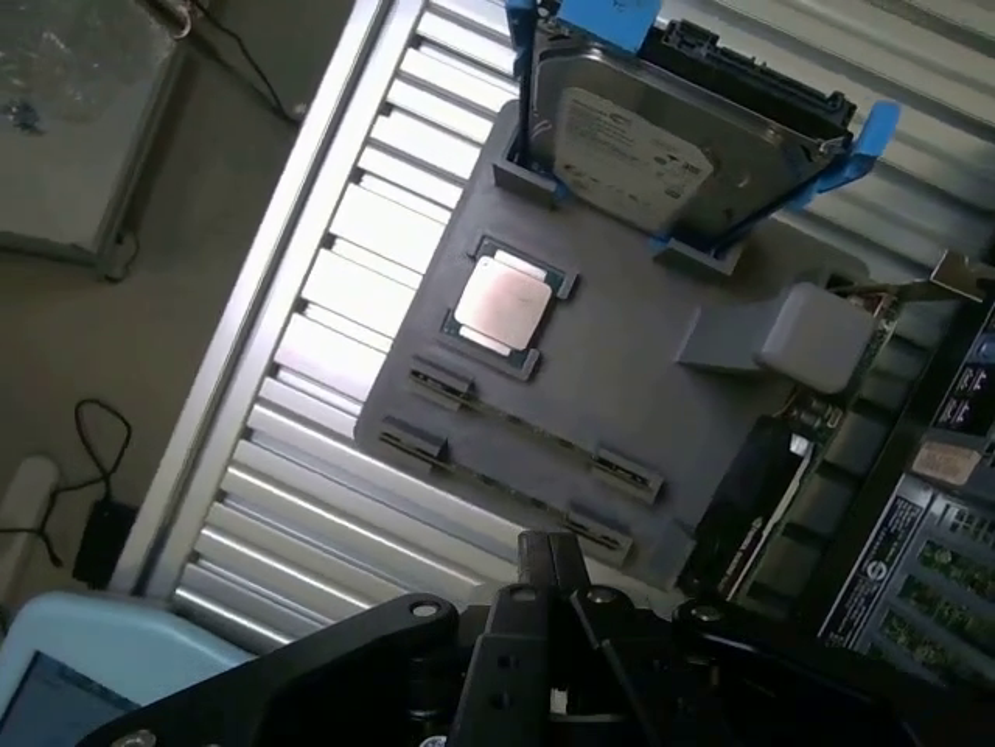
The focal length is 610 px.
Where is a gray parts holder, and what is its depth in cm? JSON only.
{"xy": [582, 431], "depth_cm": 33.4}
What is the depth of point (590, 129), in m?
0.23
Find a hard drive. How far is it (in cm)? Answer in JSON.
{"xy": [681, 136], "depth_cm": 20.6}
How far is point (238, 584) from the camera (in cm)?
36.3
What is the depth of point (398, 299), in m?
0.35
